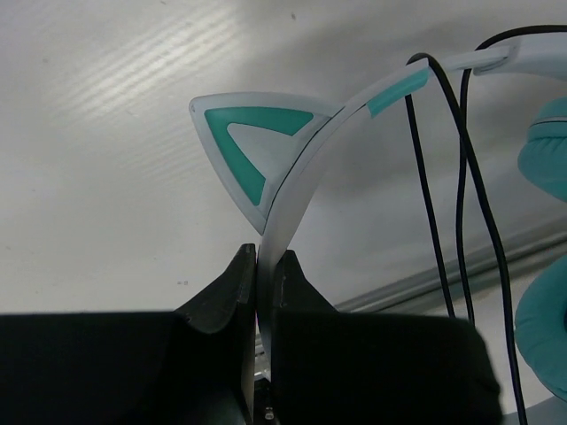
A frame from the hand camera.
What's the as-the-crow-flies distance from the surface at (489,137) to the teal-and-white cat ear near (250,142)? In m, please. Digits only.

0.201

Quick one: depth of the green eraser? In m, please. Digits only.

Green eraser not found.

